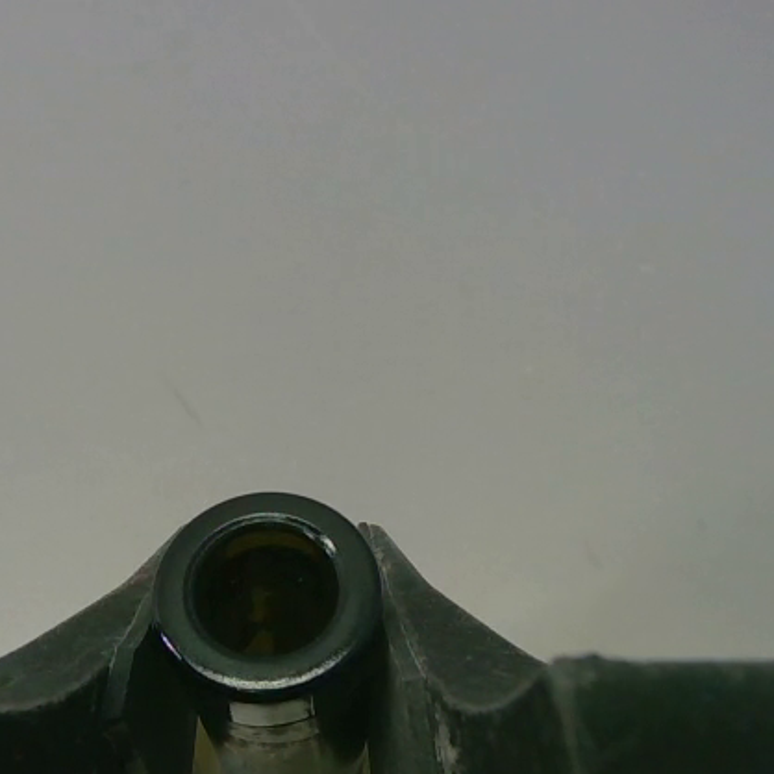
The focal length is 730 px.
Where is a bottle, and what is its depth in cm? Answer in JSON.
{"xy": [267, 584], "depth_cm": 12.2}
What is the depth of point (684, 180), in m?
0.23
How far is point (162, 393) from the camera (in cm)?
26.9
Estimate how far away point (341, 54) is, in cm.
21.0
